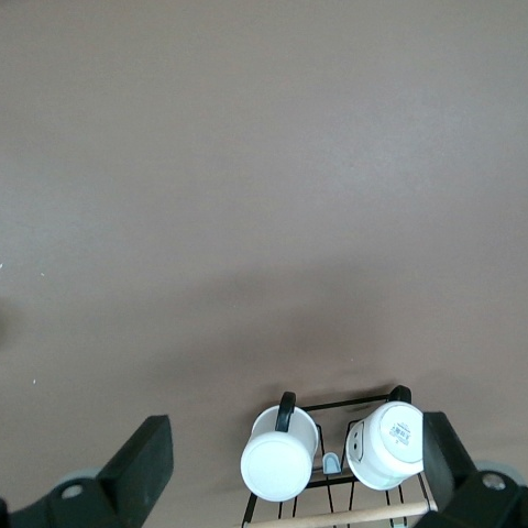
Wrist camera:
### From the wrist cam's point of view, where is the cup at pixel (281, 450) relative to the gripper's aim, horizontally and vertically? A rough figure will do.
left: 4 cm; down: 20 cm

